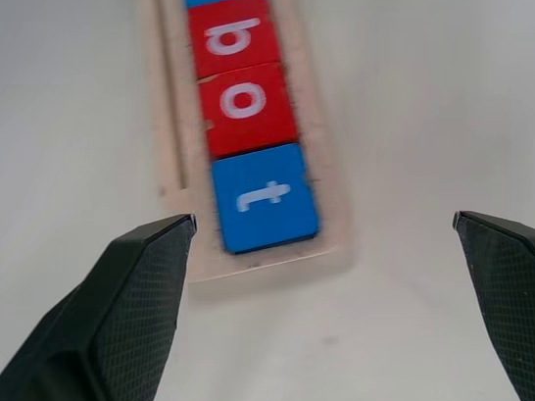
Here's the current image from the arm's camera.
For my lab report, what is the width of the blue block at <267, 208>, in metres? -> Around 0.03 m across.
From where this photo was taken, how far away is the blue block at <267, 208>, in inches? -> About 5 in from the camera.
